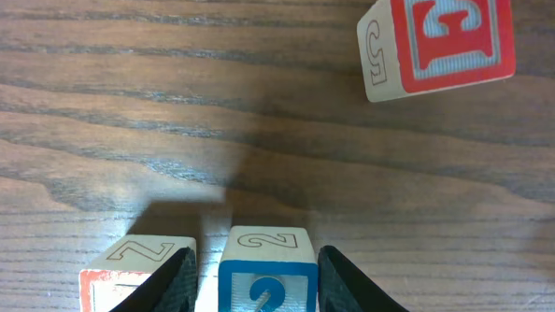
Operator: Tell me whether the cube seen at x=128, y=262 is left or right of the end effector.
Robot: Left
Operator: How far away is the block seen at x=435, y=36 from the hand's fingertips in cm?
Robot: About 8.4 centimetres
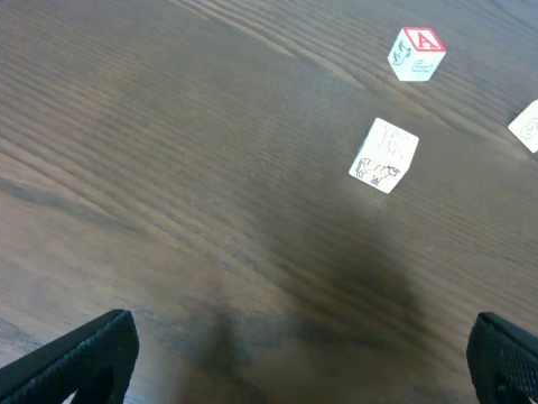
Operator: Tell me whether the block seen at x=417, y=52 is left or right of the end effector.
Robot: Right
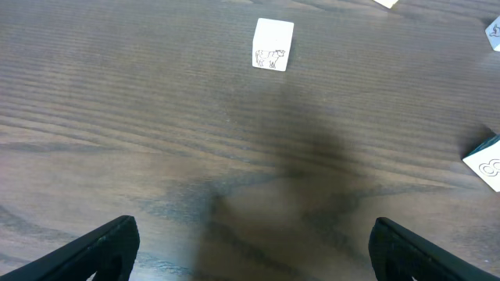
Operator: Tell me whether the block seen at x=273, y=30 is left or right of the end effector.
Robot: Right
